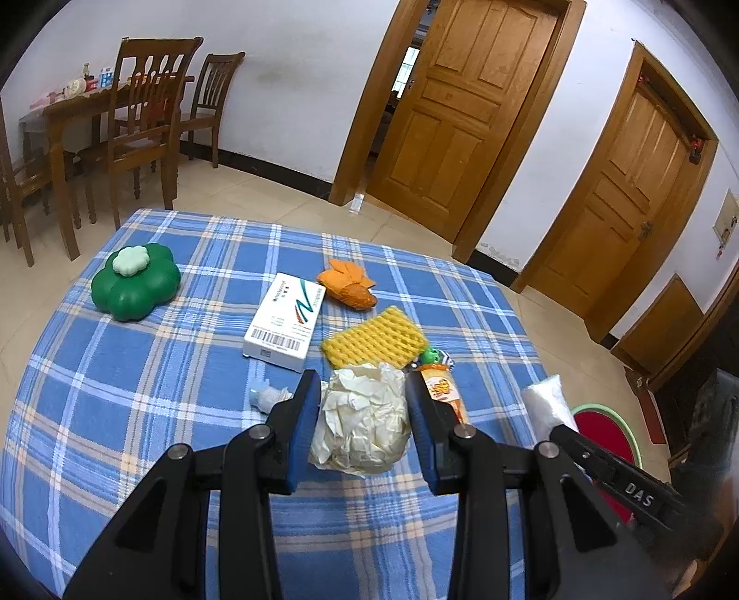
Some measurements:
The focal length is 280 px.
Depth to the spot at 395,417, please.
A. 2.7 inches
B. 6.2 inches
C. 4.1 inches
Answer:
C. 4.1 inches
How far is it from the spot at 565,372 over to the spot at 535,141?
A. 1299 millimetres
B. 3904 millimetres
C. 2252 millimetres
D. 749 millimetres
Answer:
A. 1299 millimetres
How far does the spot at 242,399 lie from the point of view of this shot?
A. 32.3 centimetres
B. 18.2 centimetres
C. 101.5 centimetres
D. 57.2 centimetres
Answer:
B. 18.2 centimetres
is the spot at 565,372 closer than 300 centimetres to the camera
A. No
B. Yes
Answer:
B. Yes
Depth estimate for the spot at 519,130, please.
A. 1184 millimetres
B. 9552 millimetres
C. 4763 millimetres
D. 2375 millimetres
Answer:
A. 1184 millimetres
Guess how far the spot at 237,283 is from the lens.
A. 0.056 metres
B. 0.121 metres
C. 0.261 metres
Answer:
C. 0.261 metres
